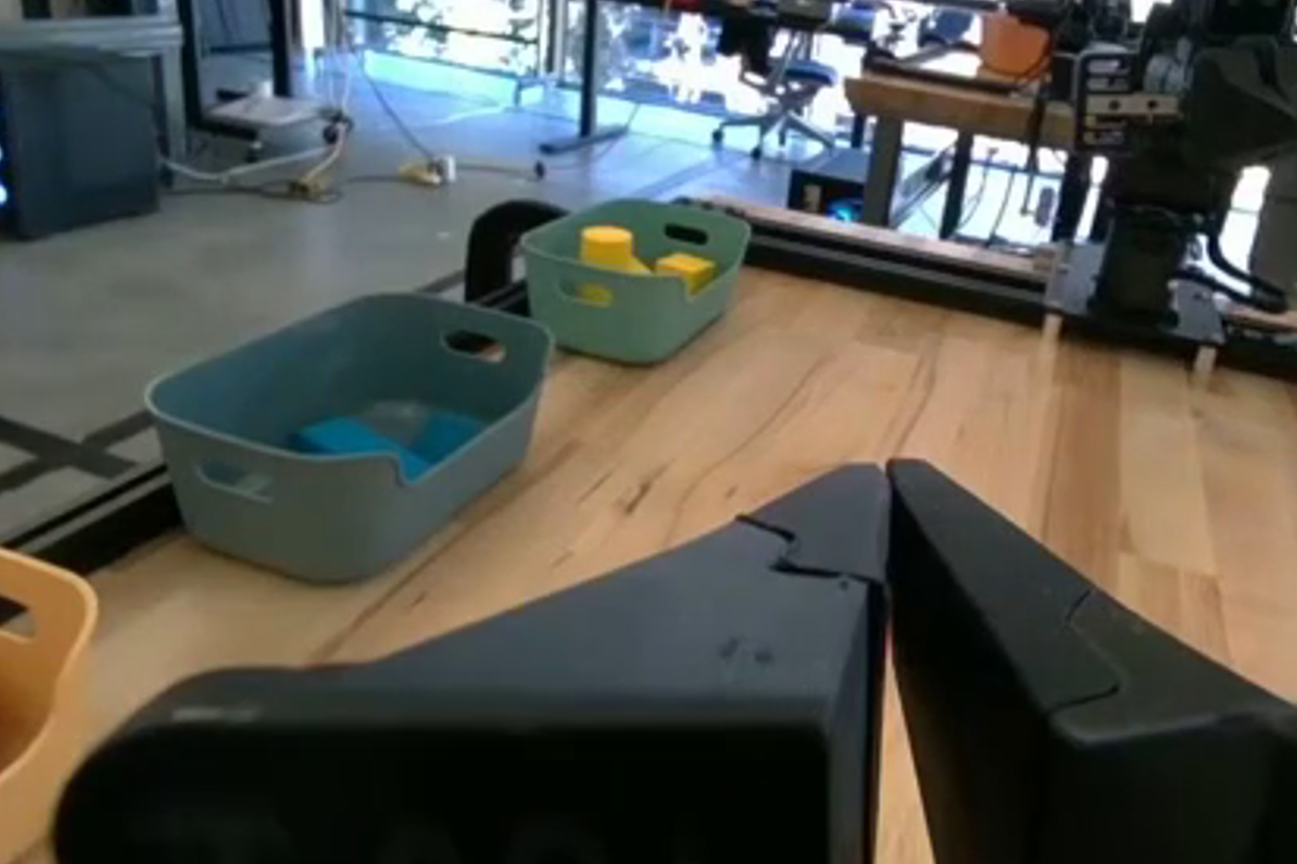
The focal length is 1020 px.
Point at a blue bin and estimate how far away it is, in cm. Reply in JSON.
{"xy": [312, 513], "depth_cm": 35.3}
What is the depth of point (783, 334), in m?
0.67
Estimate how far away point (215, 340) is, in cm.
249.4
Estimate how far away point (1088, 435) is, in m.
0.58
